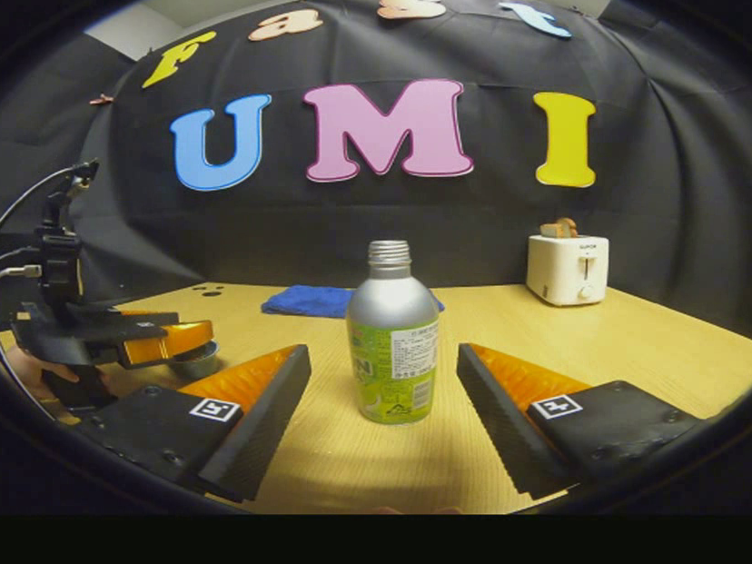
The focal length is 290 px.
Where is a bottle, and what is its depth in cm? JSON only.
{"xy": [393, 317], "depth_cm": 17.6}
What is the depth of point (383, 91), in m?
0.570
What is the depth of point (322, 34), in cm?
54.6
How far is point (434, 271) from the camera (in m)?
0.672
